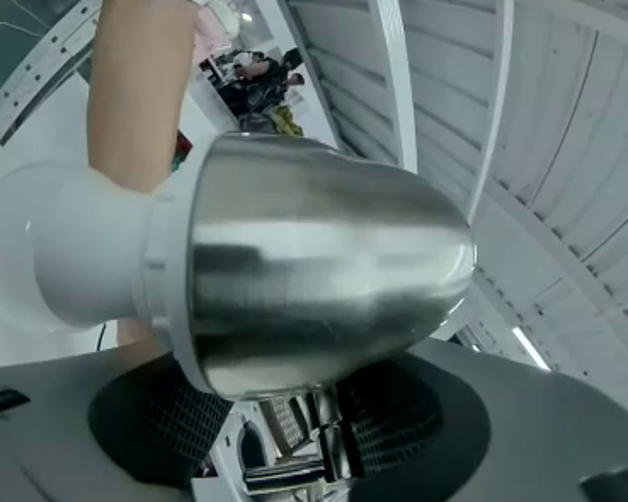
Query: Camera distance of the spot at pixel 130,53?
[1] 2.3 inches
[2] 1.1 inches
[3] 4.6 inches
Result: [3]
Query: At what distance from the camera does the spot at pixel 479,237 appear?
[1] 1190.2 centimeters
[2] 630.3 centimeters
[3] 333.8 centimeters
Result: [3]
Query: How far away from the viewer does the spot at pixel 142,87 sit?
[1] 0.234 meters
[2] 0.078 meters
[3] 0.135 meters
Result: [3]
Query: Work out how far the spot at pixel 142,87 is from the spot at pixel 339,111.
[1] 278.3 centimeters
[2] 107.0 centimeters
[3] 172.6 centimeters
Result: [2]
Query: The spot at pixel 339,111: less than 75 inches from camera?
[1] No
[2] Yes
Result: [2]
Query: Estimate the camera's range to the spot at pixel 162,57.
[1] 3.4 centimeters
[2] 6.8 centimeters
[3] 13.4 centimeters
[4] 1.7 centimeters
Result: [3]
